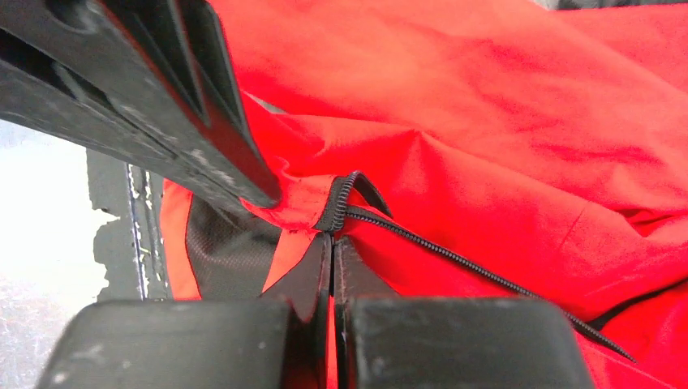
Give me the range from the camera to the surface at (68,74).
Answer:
approx. 84 mm
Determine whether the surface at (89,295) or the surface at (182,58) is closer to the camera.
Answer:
the surface at (182,58)
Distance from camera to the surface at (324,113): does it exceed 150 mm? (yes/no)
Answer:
yes
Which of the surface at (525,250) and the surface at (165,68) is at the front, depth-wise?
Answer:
the surface at (165,68)
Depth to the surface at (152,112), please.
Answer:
approx. 94 mm
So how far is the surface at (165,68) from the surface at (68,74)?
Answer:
approx. 27 mm
